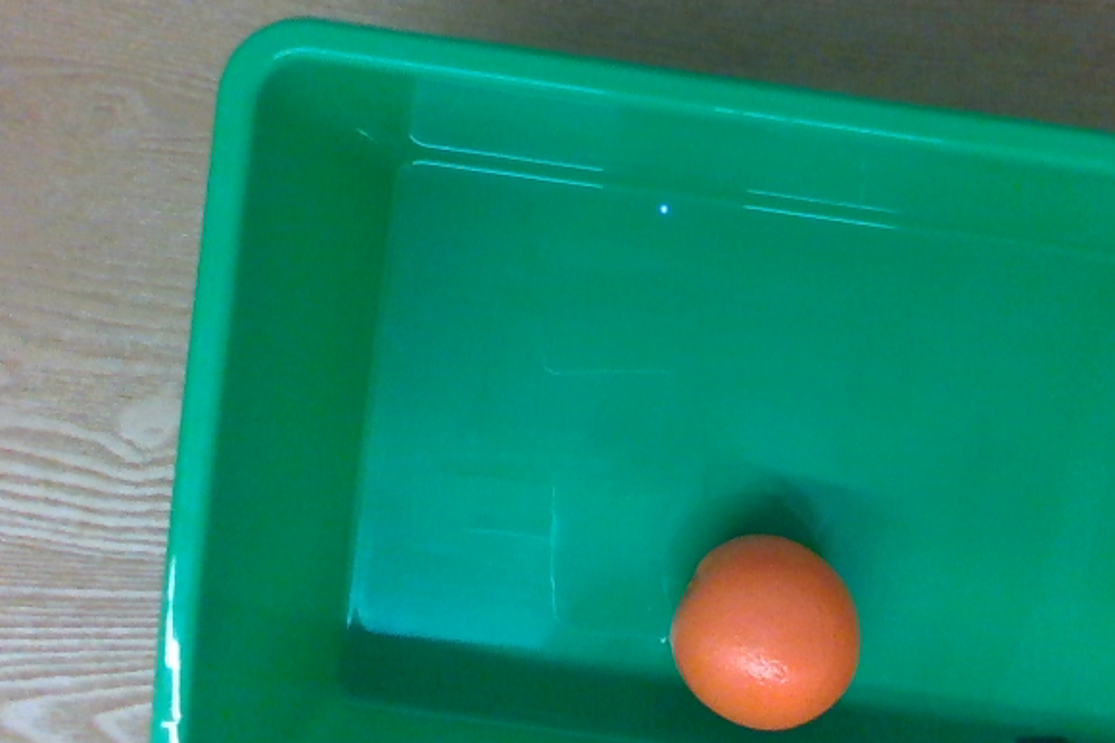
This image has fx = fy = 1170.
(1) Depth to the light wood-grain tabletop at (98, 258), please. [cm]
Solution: roughly 46.8 cm
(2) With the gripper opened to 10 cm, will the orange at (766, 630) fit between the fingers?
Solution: yes
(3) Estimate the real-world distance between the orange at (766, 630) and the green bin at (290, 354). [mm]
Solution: roughly 193 mm
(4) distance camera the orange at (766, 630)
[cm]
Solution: roughly 42.3 cm
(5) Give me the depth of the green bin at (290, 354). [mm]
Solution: roughly 392 mm
